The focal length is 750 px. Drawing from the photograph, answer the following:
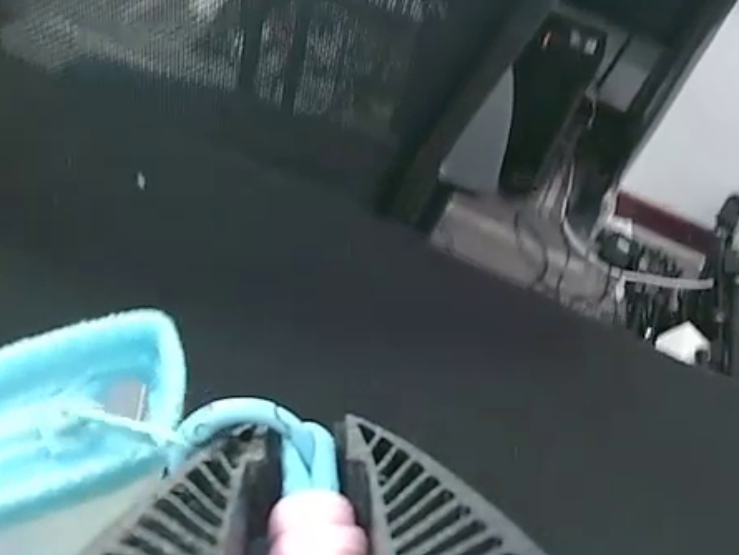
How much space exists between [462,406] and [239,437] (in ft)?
0.913

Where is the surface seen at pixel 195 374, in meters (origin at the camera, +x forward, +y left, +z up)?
(0.370, 0.086, -0.048)

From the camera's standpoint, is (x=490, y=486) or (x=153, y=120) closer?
(x=490, y=486)

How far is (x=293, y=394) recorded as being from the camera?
374 mm

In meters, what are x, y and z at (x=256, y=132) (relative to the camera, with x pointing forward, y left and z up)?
(0.520, 0.077, 0.100)

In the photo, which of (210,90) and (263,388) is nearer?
(263,388)

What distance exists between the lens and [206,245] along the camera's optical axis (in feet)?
1.395

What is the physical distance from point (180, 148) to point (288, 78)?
0.266 ft

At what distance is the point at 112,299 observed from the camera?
38.8 cm

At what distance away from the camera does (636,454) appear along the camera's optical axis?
394mm

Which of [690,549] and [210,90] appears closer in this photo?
[690,549]

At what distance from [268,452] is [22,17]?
1.580 ft

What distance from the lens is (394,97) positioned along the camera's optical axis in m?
0.466

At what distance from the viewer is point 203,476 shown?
110 millimetres

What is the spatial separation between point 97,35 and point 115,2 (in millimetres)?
34

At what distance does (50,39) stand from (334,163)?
20.6 centimetres

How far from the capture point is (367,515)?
110 mm

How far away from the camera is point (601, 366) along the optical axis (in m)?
0.427

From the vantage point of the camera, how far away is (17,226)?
407mm

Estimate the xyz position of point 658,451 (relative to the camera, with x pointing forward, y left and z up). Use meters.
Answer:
(0.397, -0.152, -0.092)

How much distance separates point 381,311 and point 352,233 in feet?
0.194
